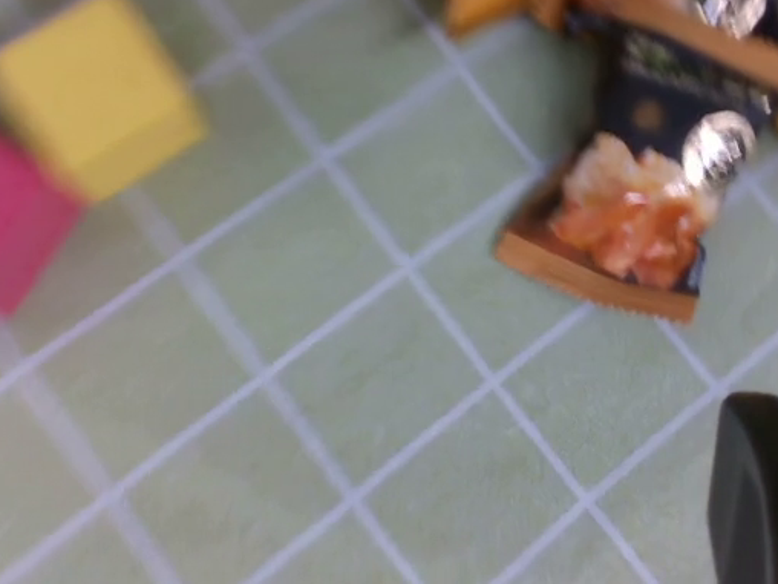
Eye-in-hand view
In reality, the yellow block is 42 mm wide.
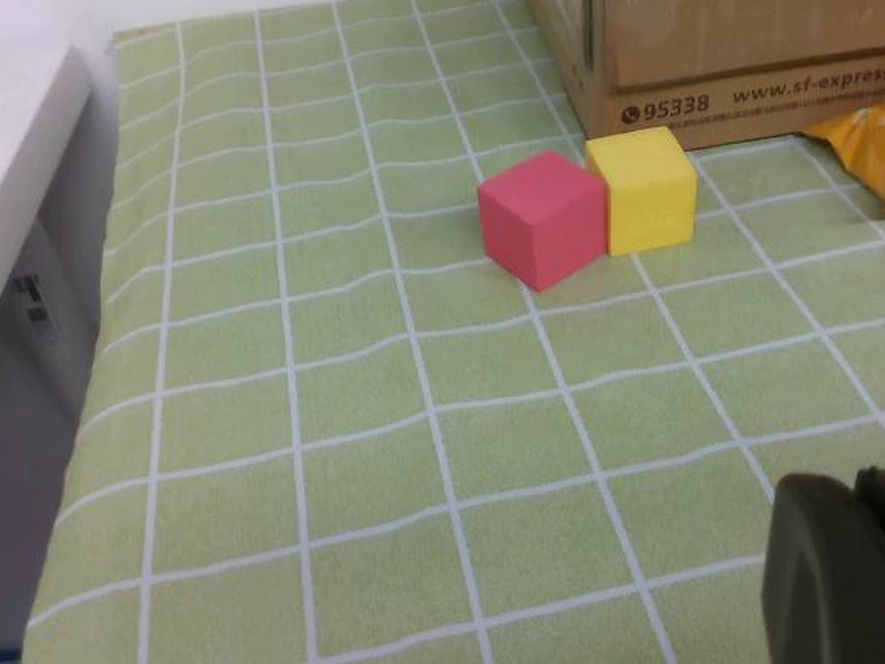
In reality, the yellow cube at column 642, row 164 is 35 mm wide.
